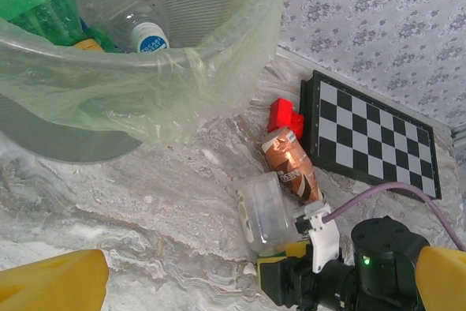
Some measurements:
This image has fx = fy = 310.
**Question:** In standard image coordinates, is the x value of the blue-capped bottle at column 146, row 35 greater than half the image width?
(a) yes (b) no
**Answer:** b

**Question:** Measuring each object's horizontal distance from the right edge of the image, which is farther, the blue-capped bottle at column 146, row 35 or the brown-orange bottle at column 293, row 169?
(a) the brown-orange bottle (b) the blue-capped bottle
**Answer:** b

**Question:** Flicking between left and right images of a stereo camera here, which would appear to jump less: the brown-orange bottle at column 293, row 169 or the blue-capped bottle at column 146, row 35?
(a) the blue-capped bottle (b) the brown-orange bottle
**Answer:** b

**Question:** If a perception system reported the brown-orange bottle at column 293, row 169's side relative to the gripper in the camera view without error, which side would it report, left or right?
(a) right (b) left
**Answer:** a

**Question:** Would the brown-orange bottle at column 293, row 169 need a longer hook than the blue-capped bottle at column 146, row 35 to pull it in to the camera?
(a) yes (b) no
**Answer:** a

